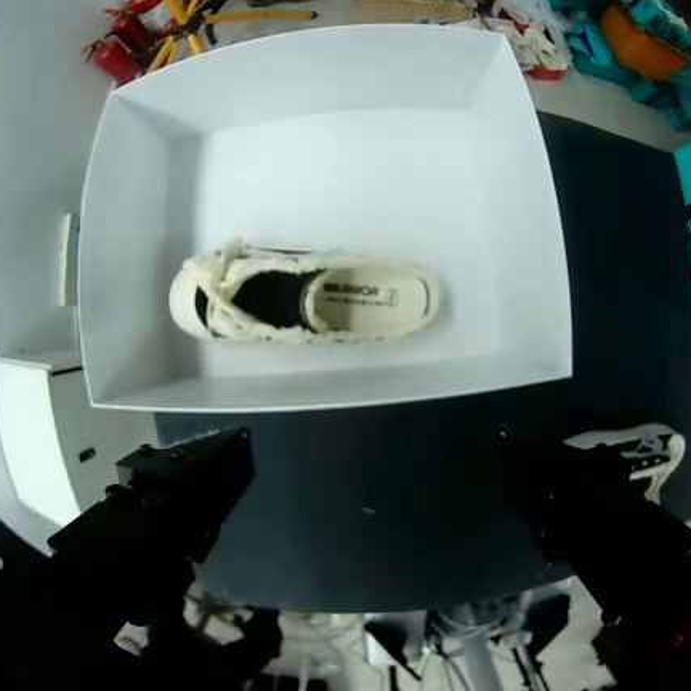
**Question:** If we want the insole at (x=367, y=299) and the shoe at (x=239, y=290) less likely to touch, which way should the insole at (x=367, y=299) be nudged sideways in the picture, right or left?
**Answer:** right

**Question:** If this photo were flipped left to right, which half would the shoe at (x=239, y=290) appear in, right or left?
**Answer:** right

